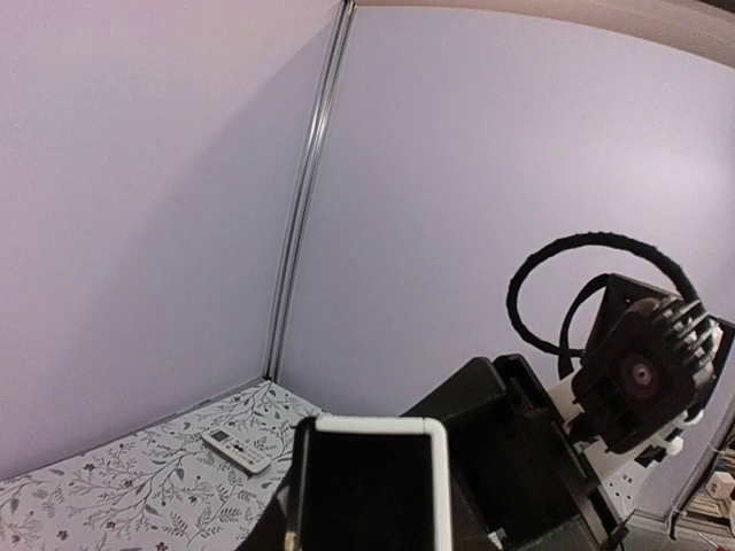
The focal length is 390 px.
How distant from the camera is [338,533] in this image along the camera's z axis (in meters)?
0.05

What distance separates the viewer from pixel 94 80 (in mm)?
392

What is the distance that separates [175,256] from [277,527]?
63.5cm

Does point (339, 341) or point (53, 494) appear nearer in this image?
point (53, 494)

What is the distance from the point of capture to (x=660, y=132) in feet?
1.78

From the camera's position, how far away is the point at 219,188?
0.67 m

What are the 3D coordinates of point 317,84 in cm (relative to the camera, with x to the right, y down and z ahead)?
(-10.5, -41.9, 81.3)

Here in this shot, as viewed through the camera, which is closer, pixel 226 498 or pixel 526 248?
pixel 226 498

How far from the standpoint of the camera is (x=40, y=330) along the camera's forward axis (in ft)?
1.36

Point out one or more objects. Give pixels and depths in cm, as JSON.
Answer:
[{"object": "white-rimmed dark rectangle", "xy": [436, 483], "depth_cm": 5.4}]

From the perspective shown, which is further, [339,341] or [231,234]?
[339,341]

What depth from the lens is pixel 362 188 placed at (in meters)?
0.82

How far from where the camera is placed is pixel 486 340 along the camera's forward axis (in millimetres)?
729

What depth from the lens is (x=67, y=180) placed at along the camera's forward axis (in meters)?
0.41

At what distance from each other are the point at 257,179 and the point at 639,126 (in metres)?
0.74

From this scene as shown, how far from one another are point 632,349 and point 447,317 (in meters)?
0.67

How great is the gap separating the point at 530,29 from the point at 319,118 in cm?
49.7

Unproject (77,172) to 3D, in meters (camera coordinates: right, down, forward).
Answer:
(-0.383, -0.130, 0.417)
